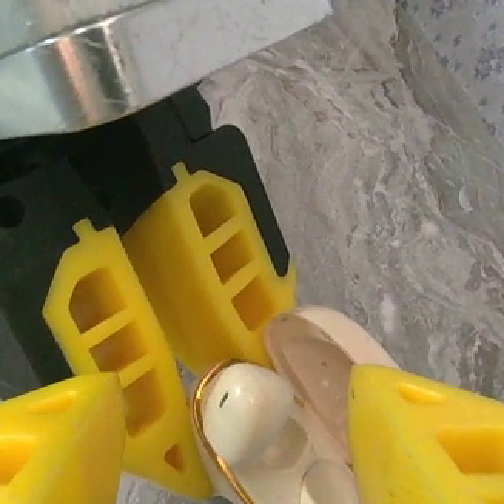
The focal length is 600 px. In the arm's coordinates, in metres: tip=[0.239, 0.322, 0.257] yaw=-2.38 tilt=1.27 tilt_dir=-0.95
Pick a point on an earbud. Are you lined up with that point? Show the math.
Earbud: pixel (250, 399)
Where the gripper would land, going straight down: (175, 461)
Gap right in the image ≈ 0.009 m
Gap up in the image ≈ 0.008 m
Image right, in the arm's axes = (cos(yaw), sin(yaw)) = (cos(-2.38), sin(-2.38)) = (-0.724, -0.690)
Image up, in the arm's axes = (-sin(yaw), cos(yaw)) = (0.690, -0.724)
Move = gap right × image right + gap up × image up = 0.009 × (-0.724, -0.690) + 0.008 × (0.690, -0.724) = (-0.001, -0.012) m
Target = tip + move = (0.239, 0.322) + (-0.001, -0.012) = (0.238, 0.310) m
Length of the move = √((-0.001)² + (-0.012)²) = 0.012 m
Lined up (within 0.02 m)? 0.012 < 0.02, so yes
